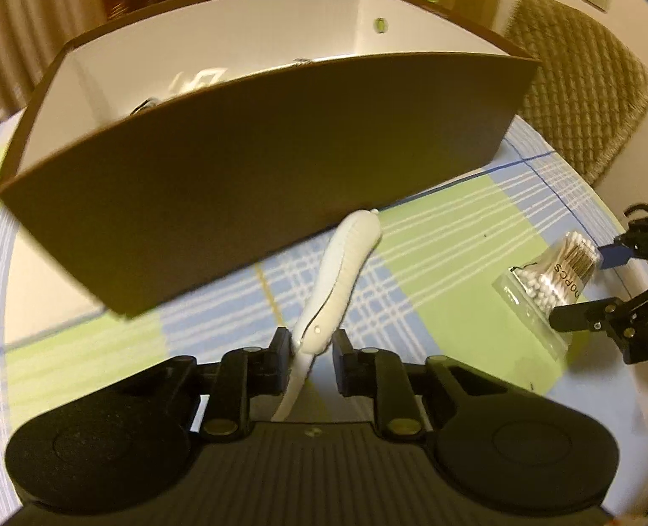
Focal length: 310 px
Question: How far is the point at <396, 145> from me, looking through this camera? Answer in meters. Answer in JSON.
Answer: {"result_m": 0.158}

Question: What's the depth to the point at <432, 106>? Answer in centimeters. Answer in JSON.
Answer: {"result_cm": 14.6}

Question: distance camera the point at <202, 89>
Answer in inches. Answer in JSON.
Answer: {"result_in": 3.3}

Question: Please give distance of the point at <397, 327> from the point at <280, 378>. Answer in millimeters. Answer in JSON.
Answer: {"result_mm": 91}

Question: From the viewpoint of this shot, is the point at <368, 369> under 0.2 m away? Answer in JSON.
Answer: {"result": true}

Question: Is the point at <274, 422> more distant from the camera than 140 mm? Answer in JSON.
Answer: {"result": false}

